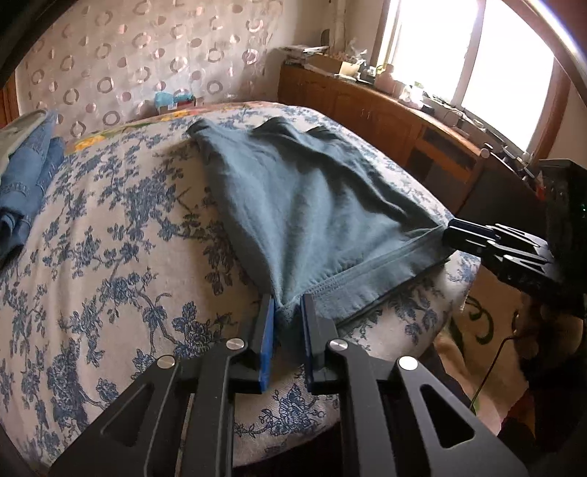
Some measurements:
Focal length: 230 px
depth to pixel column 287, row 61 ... 154.8 cm
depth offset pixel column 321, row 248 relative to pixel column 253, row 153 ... -6.5 cm
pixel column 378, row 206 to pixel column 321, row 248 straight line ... 9.1 cm
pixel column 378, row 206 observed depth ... 21.5 cm
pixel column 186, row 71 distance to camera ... 127.7 cm
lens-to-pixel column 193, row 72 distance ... 131.1 cm
